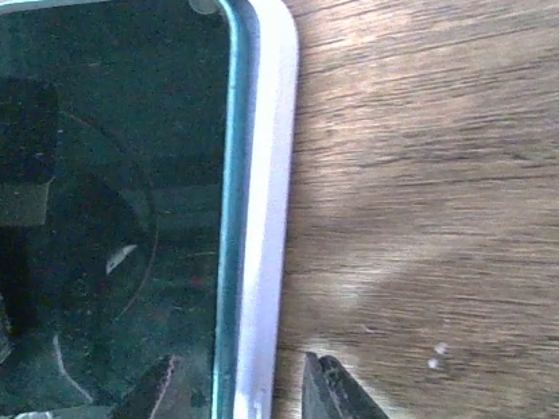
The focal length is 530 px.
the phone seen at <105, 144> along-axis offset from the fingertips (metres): 0.038
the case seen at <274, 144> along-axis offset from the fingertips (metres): 0.025
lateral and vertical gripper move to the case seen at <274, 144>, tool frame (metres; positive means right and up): [0.005, 0.038]
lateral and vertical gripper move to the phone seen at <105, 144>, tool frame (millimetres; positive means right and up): [-31, 33]
